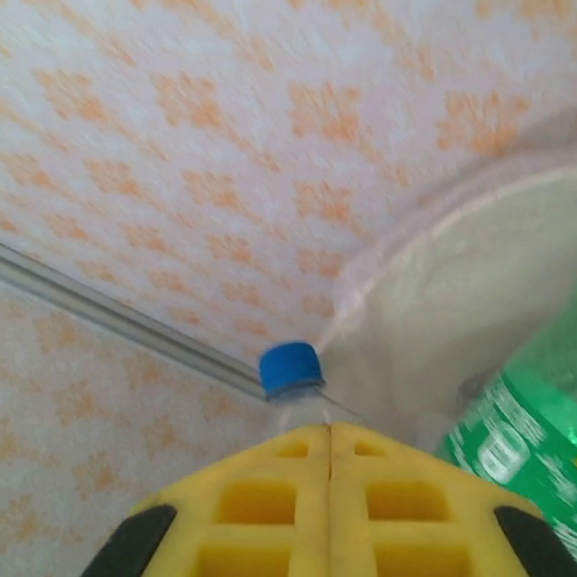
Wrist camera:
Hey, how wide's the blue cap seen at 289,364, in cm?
Roughly 2.9 centimetres

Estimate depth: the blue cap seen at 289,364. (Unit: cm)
Roughly 25.1 centimetres

